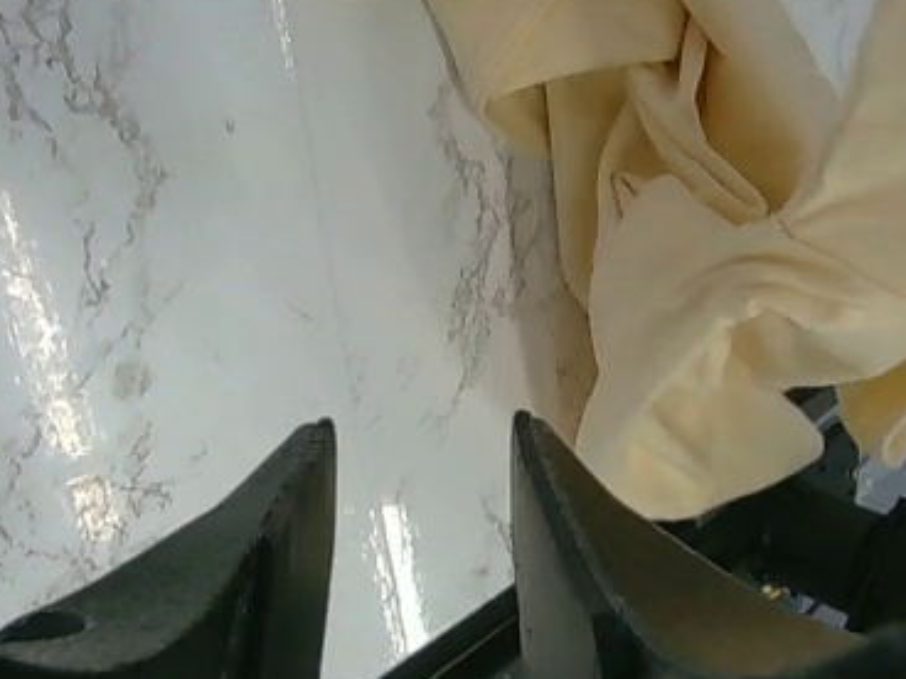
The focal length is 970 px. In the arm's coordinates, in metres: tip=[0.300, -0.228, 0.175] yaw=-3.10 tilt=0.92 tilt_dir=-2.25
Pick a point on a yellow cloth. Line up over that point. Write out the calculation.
Yellow cloth: pixel (720, 257)
Going straight down, the gripper lands at: (39, 284)
Gap right in the picture ≈ 0.190 m
Gap up in the picture ≈ -0.002 m
Picture right, in the arm's axes = (cos(yaw), sin(yaw)) = (cos(-3.10), sin(-3.10)) = (-0.999, -0.042)
Picture up, in the arm's axes = (-sin(yaw), cos(yaw)) = (0.042, -0.999)
Move = gap right · picture right + gap up · picture up = 0.190 · (-0.999, -0.042) + (-0.002) · (0.042, -0.999) = (-0.190, -0.006) m
Target = tip + move = (0.300, -0.228) + (-0.190, -0.006) = (0.110, -0.234) m
Length of the move = √((-0.190)² + (-0.006)²) = 0.190 m
Already lined up (within 0.02 m)? 0.190 ≥ 0.02, so no
